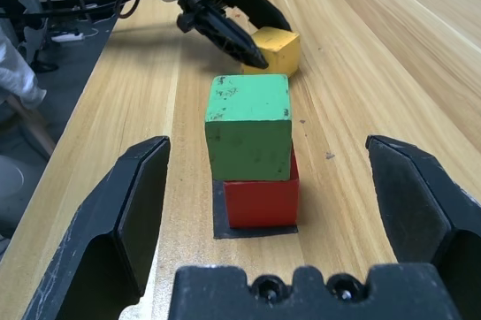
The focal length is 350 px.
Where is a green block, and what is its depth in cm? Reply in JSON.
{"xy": [249, 112], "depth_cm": 15.8}
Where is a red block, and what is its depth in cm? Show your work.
Position in the image: (255, 203)
Endpoints: (224, 194), (299, 185)
Apparent size = sqrt((299 - 224)^2 + (194 - 185)^2) = 76 px
Actual size: about 3.9 cm
Distance from the camera = focal length * actual size / apparent size = 350 * 3.9 / 76 = 18.0 cm
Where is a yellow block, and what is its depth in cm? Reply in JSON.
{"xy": [278, 44], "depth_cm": 29.5}
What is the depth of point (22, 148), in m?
1.327
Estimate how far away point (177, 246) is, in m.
0.194
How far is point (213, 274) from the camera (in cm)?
6.1
